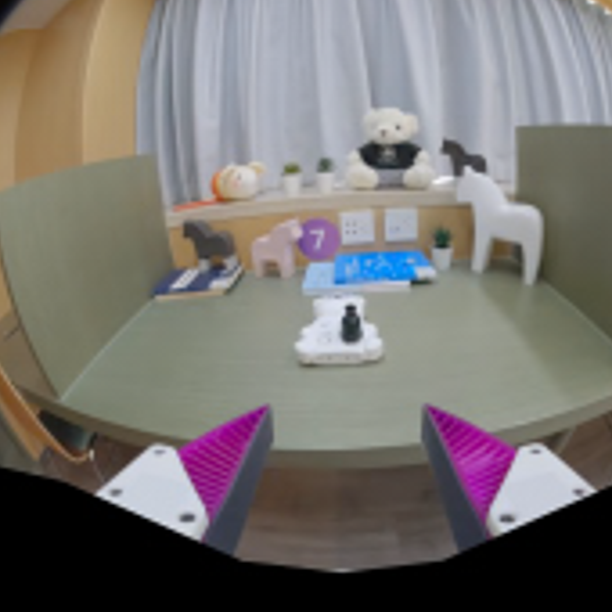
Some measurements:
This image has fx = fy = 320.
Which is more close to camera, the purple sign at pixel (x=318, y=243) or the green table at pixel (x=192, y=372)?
The green table

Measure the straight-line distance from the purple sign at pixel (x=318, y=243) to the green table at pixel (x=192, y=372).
495 millimetres

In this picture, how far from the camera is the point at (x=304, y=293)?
713 millimetres

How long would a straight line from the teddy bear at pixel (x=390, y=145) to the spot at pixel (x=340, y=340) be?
599 millimetres

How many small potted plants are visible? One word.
Three

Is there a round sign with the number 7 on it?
Yes, a round purple sign shows a 7.

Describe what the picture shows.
A gripper with magenta-lined fingers faces a green desk with toy horses, books and a white object with a black piece on it, with plush toys on a ledge in front of curtains.

